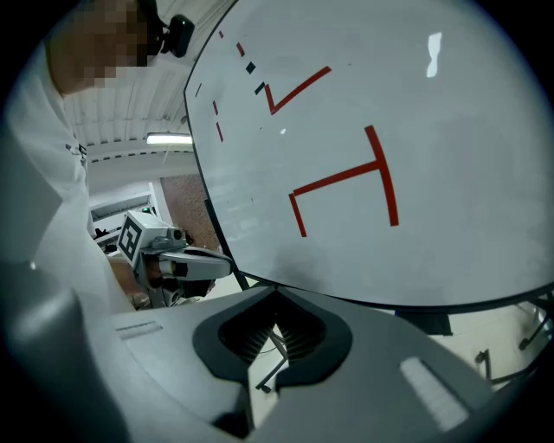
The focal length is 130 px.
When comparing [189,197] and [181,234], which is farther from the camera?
[189,197]

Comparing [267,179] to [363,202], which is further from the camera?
[267,179]

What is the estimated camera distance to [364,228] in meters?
0.16

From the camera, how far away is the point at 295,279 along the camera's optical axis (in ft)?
0.94

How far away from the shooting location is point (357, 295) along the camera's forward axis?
19.0 cm

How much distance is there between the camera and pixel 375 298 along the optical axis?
167 mm

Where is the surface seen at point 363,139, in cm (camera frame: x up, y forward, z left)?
(9.6, 12.3, -10.4)

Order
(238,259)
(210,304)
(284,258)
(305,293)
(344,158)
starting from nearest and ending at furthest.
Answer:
(210,304) < (305,293) < (344,158) < (284,258) < (238,259)

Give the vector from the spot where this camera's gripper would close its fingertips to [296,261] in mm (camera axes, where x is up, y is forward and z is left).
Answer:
(-33, 158, -49)

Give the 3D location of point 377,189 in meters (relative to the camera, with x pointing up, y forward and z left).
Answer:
(0.037, 0.132, -0.122)

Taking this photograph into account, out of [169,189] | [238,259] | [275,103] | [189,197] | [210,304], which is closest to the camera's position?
[210,304]

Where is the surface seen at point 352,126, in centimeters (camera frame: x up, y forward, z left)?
(11.4, 12.5, -9.2)

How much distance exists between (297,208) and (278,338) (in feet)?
2.55

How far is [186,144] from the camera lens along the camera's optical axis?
213.6 cm

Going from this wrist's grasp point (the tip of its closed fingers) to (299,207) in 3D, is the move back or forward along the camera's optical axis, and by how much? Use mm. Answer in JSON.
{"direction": "forward", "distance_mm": 110}

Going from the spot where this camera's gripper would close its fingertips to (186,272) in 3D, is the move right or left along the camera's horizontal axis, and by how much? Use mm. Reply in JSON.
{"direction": "left", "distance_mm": 114}

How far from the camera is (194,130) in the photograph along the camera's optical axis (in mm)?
402

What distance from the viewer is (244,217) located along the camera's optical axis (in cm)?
34.1

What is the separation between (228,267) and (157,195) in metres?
6.81

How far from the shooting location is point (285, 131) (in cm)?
18.6

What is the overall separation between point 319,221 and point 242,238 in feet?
0.85

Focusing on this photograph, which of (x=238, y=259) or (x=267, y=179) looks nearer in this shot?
(x=267, y=179)

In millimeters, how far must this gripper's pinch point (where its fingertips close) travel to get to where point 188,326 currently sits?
73

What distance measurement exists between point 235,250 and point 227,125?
0.40m

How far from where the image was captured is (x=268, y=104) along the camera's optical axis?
183mm

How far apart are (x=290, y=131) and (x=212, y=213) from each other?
1.357 feet

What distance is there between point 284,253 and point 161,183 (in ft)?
23.70
